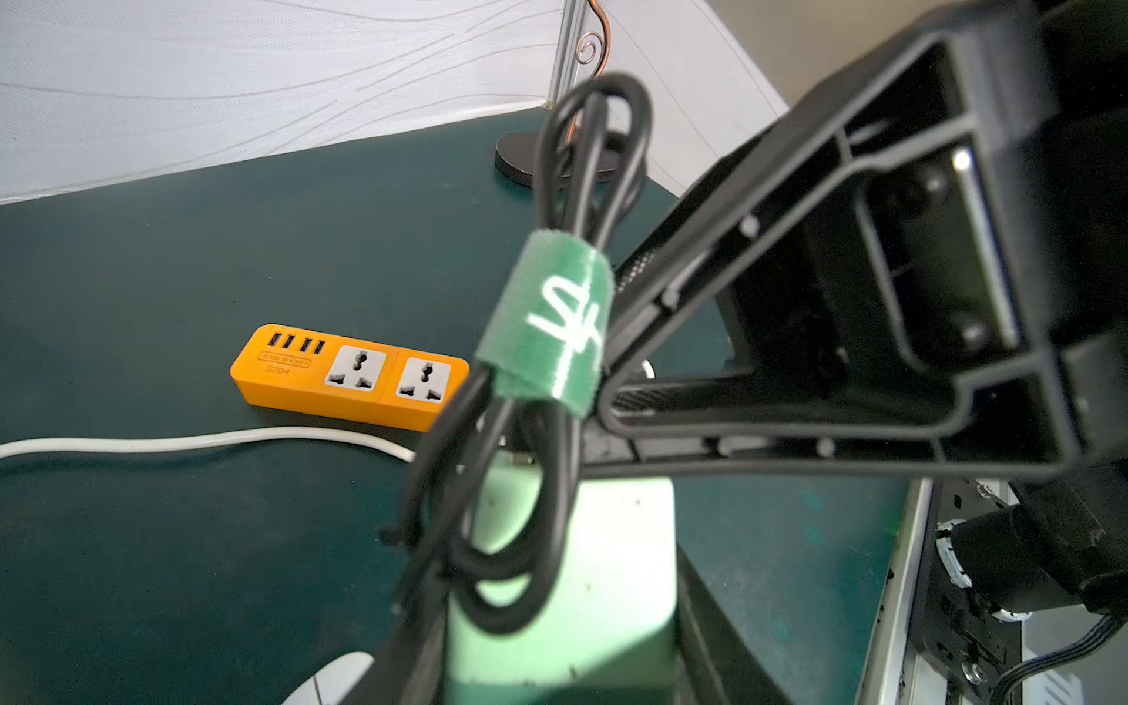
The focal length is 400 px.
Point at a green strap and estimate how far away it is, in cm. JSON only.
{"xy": [546, 368], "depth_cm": 6.4}
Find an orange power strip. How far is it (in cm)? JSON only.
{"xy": [295, 371], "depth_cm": 27.2}
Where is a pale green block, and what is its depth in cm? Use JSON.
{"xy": [593, 652], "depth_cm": 7.0}
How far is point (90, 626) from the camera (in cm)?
20.1
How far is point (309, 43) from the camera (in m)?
0.428
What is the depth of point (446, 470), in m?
0.075
